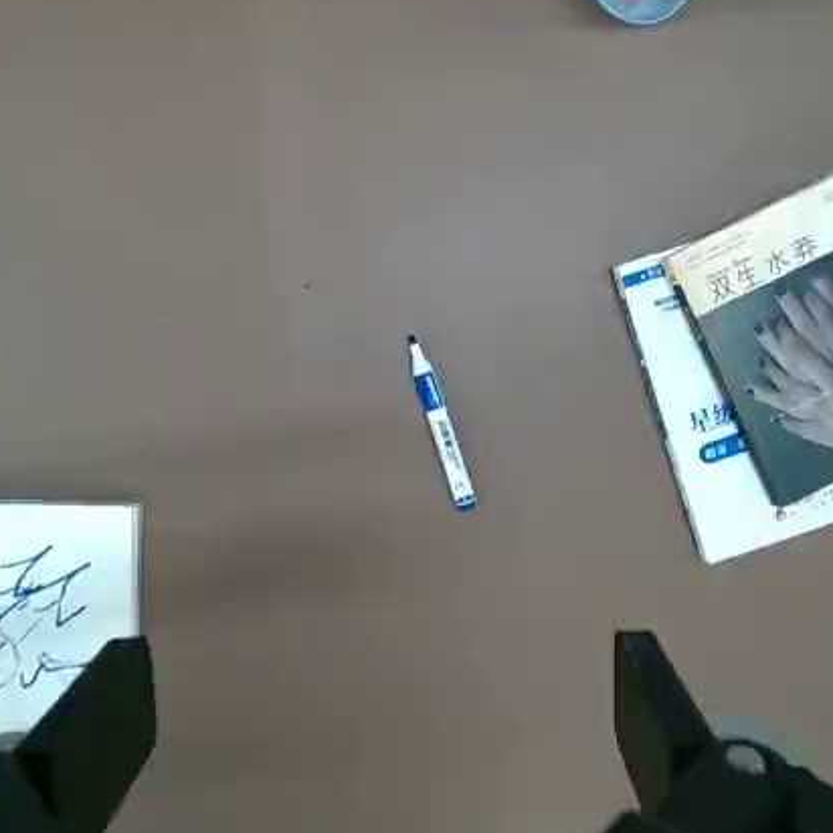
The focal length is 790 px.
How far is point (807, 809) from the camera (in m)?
0.09
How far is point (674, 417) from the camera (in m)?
0.59
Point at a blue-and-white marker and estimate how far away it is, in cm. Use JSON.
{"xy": [423, 375], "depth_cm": 58.3}
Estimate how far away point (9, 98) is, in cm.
57.8
